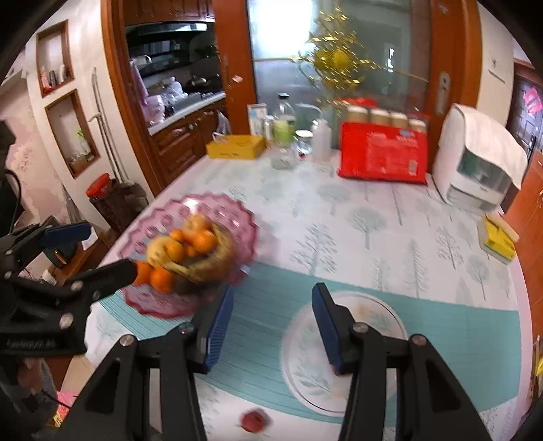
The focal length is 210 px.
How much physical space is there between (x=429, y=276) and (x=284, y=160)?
1.568 feet

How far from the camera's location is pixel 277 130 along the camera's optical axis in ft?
1.972

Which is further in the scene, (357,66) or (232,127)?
(232,127)

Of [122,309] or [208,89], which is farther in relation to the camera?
[208,89]

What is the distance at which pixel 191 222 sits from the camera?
36.2 cm

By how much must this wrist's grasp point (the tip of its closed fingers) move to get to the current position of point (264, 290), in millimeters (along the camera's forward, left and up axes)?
(208, 13, -58)

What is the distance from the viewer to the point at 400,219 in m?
0.423

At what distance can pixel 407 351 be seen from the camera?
0.062m

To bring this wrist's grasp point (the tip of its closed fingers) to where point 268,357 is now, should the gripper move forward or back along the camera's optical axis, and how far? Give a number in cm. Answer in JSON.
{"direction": "forward", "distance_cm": 13.2}

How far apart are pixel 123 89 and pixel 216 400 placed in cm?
136.7

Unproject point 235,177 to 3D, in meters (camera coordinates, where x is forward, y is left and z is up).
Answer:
(0.572, 0.104, 0.160)

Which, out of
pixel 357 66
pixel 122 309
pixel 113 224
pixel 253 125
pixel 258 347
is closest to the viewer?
pixel 258 347

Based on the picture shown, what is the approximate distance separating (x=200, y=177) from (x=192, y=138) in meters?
1.162

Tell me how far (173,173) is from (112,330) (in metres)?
1.366

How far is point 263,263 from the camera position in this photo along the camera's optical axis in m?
0.372

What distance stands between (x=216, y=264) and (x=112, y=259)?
1.070ft

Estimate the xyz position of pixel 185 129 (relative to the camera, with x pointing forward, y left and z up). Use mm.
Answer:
(1382, 678, 820)

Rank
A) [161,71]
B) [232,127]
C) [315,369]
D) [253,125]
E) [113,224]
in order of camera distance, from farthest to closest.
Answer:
[161,71]
[113,224]
[232,127]
[253,125]
[315,369]

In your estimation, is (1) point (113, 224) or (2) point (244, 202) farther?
(1) point (113, 224)

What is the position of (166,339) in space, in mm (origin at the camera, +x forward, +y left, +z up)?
(68, 43, -43)

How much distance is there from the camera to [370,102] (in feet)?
1.464

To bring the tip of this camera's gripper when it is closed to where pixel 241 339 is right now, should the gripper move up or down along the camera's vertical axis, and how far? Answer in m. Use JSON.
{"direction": "down", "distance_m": 0.122}

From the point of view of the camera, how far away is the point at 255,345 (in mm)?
274

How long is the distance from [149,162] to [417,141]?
1369mm

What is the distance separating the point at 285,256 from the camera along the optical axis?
0.380 metres

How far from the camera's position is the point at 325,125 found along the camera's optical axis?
537mm

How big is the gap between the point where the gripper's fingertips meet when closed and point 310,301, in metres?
0.210
